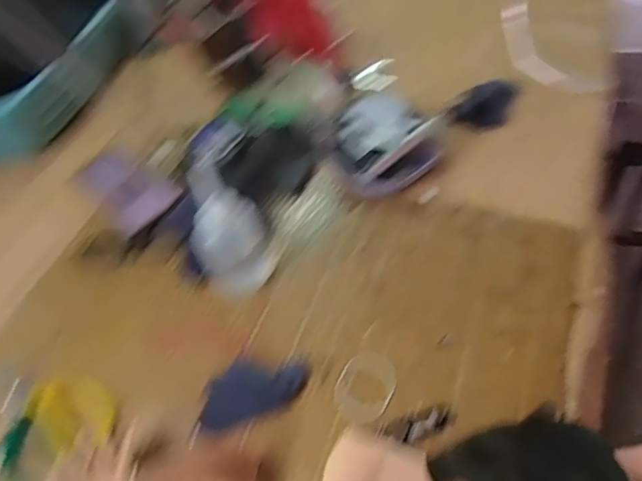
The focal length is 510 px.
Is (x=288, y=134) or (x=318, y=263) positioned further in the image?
(x=288, y=134)

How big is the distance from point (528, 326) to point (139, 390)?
15.73 inches

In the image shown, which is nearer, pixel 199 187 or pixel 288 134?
pixel 199 187

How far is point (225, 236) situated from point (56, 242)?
1.037ft

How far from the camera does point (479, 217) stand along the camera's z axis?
24.01 inches

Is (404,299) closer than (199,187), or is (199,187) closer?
(199,187)

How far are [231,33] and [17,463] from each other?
1.815ft

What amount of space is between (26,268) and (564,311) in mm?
671

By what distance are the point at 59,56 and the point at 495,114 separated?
58.9 centimetres

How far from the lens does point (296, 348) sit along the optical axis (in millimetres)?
538

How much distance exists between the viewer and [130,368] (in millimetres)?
538

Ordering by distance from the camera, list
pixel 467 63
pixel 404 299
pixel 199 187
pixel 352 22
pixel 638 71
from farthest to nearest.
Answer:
pixel 638 71 > pixel 352 22 > pixel 467 63 > pixel 404 299 > pixel 199 187

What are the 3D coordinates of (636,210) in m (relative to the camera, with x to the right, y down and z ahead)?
(0.811, -0.078, 1.265)

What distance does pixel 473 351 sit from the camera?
1.690 feet

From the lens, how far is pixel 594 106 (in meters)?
0.677

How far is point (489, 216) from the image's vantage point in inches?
24.10

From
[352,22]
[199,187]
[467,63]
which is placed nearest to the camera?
[199,187]

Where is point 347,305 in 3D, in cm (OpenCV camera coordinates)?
(2.9, 7.2, 56.1)

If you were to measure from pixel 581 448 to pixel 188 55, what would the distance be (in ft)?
2.123

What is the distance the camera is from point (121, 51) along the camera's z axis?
70.2 cm

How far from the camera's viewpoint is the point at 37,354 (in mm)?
557

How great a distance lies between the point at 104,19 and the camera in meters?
0.671

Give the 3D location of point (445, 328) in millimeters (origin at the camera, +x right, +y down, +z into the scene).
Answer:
(133, 94, 536)
